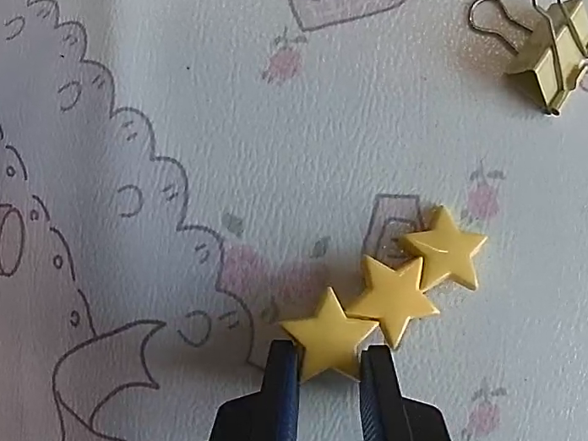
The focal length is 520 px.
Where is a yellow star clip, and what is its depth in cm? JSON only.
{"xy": [445, 246], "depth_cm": 13.7}
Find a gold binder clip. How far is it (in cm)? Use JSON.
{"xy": [558, 48], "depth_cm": 14.5}
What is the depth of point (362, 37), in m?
0.150
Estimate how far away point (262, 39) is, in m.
0.150
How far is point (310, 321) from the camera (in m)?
0.127
